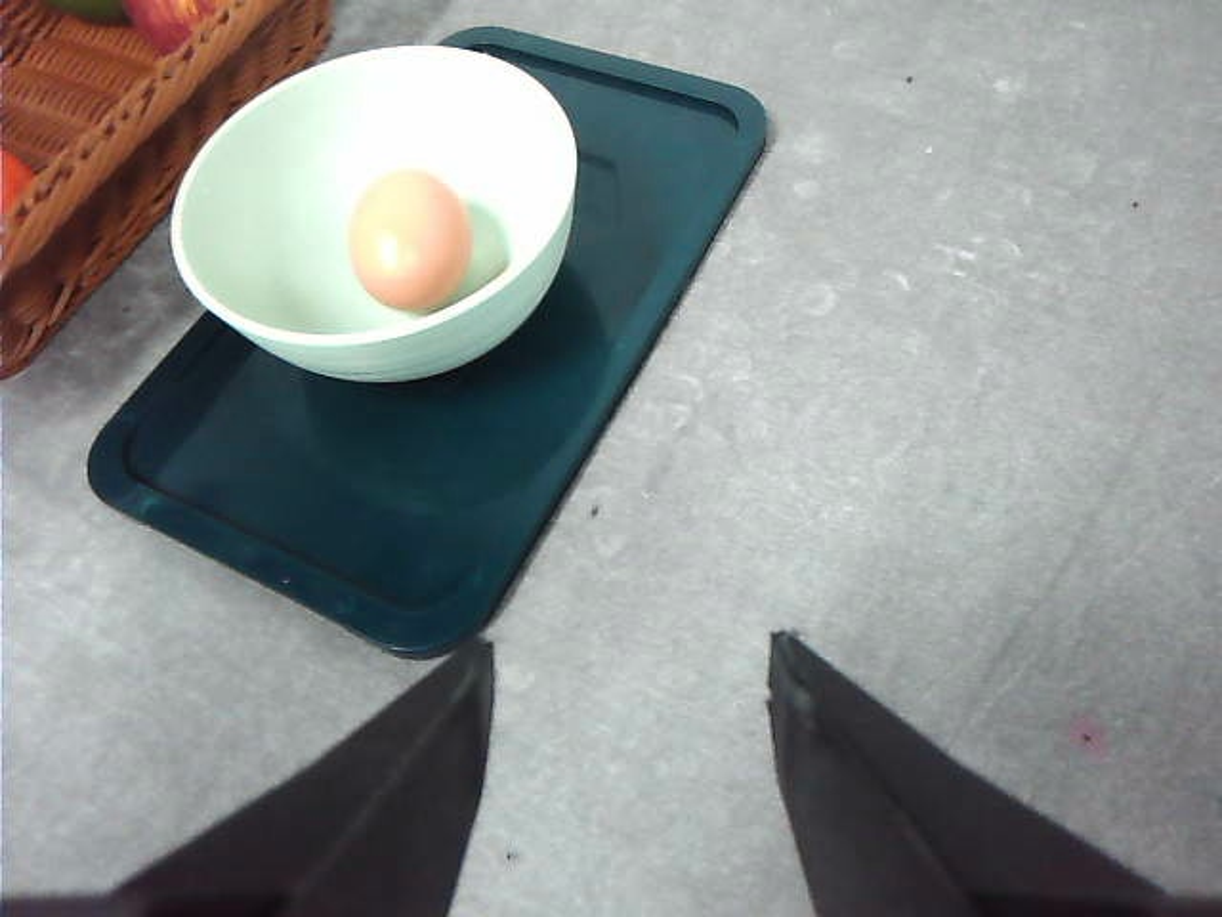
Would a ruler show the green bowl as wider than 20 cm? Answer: No
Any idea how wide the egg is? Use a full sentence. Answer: A grasp on the egg requires a jaw opening of about 4.2 cm.
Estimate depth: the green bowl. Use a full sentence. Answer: The estimated depth of the green bowl from the camera is 31.3 cm.
